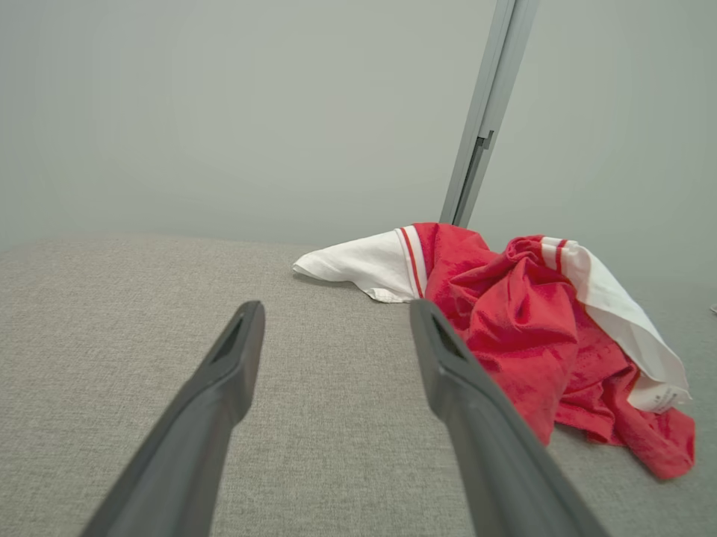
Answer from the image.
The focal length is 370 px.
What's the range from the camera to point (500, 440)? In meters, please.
It's 0.064 meters away.
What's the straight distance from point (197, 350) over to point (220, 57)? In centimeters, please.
Close to 53.6 centimeters.
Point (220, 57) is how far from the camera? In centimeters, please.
That's 59.3 centimeters.
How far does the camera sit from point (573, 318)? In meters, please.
About 0.234 meters.
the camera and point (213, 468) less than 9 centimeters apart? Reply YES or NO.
YES
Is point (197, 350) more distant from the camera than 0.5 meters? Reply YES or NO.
NO
